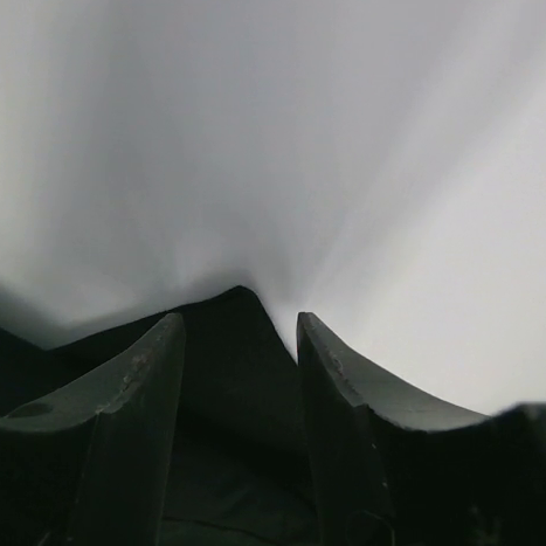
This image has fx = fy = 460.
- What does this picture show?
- Two dark gripper fingers reach in from the bottom over a dark, cloth-like item with a peaked edge, against a plain pale grey surface.
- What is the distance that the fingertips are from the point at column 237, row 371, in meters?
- 0.024 metres
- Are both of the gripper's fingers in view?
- Yes, both are visible.
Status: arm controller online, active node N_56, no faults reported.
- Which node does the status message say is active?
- N_56
